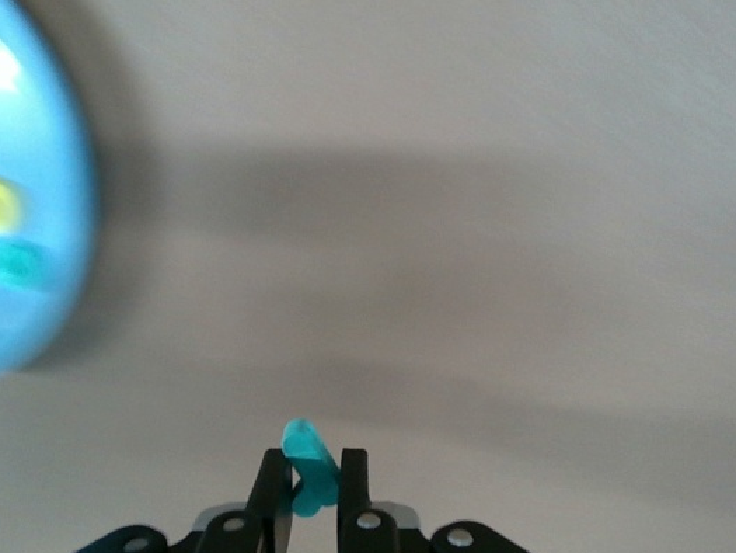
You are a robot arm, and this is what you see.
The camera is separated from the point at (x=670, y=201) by 0.178 m.
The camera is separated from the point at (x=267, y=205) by 0.208 m.
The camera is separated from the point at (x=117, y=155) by 0.214 m.
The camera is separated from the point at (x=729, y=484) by 0.201 m.
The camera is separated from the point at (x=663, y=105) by 0.171 m.
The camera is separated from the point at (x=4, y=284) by 0.234 m.
